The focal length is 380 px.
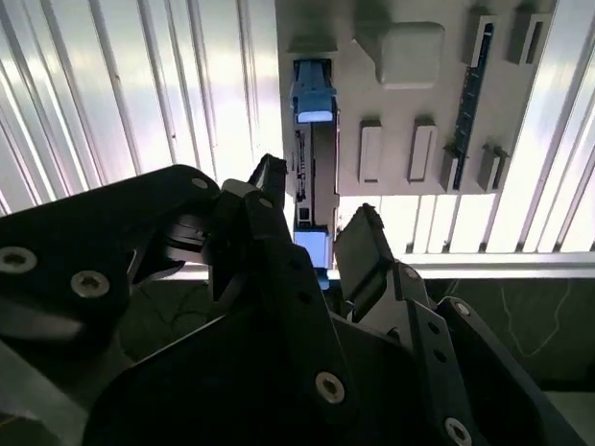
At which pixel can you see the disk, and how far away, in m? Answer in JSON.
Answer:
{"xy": [313, 176], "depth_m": 0.207}

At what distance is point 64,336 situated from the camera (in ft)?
0.20

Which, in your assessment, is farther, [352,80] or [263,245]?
[352,80]

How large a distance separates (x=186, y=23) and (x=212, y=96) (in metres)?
0.06

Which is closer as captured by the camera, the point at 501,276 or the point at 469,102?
the point at 469,102

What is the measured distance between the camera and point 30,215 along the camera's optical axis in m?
0.07

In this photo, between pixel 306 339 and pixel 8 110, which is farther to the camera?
pixel 8 110

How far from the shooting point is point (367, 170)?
35.5 cm

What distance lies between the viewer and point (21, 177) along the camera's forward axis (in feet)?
1.27

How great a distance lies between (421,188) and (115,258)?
33.9 centimetres

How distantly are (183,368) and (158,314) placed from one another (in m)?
1.69

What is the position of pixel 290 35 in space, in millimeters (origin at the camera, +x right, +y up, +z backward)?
(-6, 151, -304)

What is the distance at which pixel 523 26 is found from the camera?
282mm

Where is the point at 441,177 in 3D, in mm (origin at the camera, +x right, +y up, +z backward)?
(135, 42, -357)

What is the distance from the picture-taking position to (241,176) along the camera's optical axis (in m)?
0.38

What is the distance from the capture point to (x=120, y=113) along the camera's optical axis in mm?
350

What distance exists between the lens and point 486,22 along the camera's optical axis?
10.84 inches

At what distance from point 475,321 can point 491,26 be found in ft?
0.84
